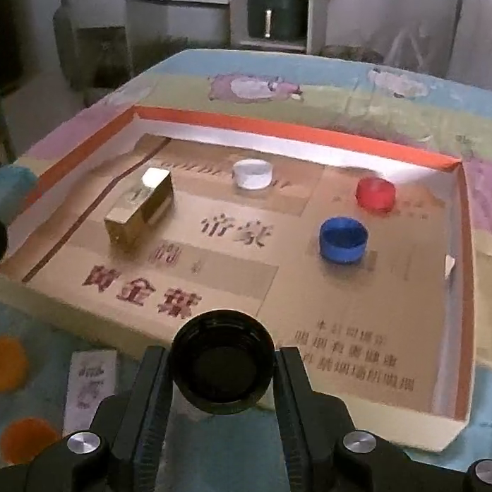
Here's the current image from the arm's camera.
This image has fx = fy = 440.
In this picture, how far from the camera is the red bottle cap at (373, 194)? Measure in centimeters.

Roughly 30.3 cm.

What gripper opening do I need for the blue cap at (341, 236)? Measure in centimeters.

3.1 cm or so.

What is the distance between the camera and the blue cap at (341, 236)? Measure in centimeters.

Maybe 26.6 cm.

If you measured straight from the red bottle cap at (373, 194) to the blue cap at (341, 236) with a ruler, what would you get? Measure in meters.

0.059 m or so.

